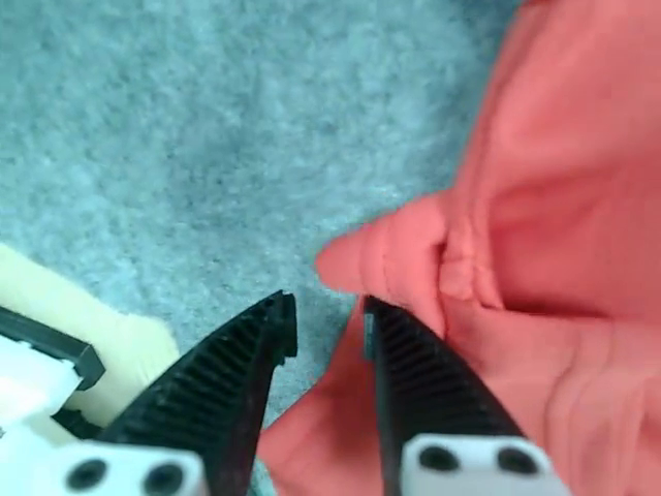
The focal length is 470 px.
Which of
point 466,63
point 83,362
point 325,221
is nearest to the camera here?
point 466,63

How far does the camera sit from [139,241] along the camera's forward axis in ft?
0.423

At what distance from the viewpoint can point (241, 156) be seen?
11.1 centimetres

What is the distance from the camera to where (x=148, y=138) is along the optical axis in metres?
0.112

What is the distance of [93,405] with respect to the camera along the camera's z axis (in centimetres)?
17.4

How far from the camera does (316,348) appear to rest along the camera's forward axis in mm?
142

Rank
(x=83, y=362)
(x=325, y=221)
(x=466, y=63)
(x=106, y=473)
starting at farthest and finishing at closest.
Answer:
(x=83, y=362) → (x=325, y=221) → (x=466, y=63) → (x=106, y=473)

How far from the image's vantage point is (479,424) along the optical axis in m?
0.086

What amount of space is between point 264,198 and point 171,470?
6.4 centimetres

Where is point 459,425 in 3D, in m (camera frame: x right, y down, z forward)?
(0.024, 0.033, 0.086)

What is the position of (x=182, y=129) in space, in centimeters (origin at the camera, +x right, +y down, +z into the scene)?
(-3.3, -2.6, 10.9)

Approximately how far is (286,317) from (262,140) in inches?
1.83

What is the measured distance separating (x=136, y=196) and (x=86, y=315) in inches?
2.03

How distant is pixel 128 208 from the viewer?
12.3 centimetres

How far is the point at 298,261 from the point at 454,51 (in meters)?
0.064

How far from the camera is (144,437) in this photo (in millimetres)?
82

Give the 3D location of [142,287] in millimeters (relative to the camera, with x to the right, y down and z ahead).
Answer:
(-54, 13, 139)

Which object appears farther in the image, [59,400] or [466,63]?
[59,400]

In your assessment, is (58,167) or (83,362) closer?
(58,167)

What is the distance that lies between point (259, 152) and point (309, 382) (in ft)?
0.250

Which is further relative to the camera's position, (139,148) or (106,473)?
(139,148)

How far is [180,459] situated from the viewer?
0.076 metres

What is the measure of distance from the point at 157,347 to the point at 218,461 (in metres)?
0.081
